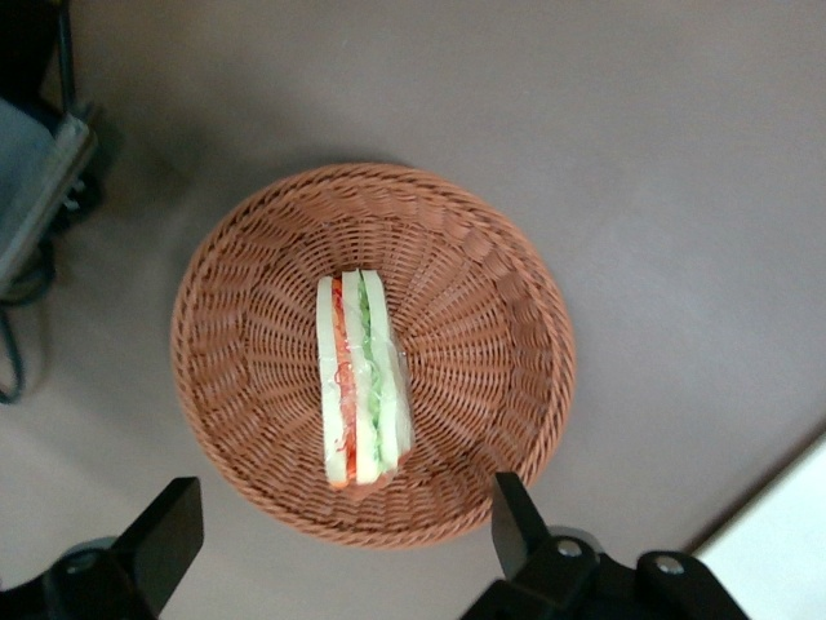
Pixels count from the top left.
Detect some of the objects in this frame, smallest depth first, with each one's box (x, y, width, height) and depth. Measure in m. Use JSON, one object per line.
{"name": "wrapped sandwich", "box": [316, 270, 97, 225], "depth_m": 0.302}
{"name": "brown wicker basket", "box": [172, 164, 402, 384], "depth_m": 0.382}

